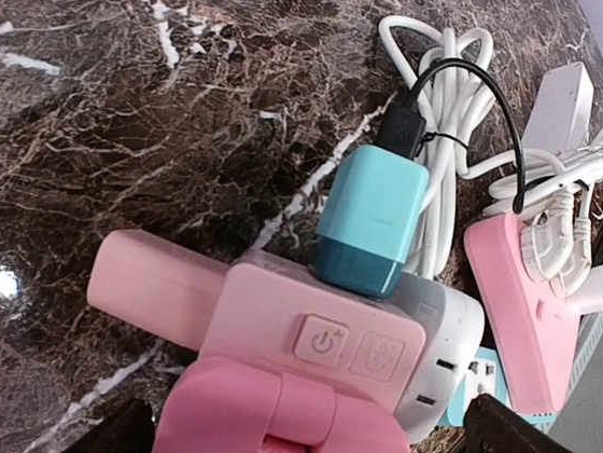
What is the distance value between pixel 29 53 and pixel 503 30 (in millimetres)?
369

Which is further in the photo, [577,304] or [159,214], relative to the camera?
[577,304]

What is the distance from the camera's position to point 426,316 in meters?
0.104

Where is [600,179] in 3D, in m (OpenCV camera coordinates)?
(0.218, -0.034, 0.207)

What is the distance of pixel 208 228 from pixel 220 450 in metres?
0.100

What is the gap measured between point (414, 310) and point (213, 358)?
6.0cm

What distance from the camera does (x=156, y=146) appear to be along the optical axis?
0.151 m

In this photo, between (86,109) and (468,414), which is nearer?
(468,414)

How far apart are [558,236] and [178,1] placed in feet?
0.791

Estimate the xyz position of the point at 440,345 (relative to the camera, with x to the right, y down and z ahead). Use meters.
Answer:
(0.041, 0.035, 0.099)

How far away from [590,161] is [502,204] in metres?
0.078

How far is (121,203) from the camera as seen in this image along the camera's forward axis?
14.4cm

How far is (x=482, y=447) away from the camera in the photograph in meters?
0.082

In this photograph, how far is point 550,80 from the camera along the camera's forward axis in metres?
0.294

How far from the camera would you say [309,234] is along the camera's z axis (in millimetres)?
181

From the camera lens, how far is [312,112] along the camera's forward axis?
18.6cm

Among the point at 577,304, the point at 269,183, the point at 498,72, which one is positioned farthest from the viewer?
the point at 498,72

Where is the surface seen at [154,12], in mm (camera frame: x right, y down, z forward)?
(-72, -104, 151)

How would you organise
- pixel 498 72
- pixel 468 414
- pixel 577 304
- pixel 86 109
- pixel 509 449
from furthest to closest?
pixel 498 72 → pixel 577 304 → pixel 86 109 → pixel 468 414 → pixel 509 449

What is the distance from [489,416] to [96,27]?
21.3 centimetres

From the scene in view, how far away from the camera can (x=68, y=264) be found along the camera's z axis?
13.2 cm

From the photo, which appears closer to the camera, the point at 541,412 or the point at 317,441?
the point at 317,441

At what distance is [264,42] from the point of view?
175 millimetres
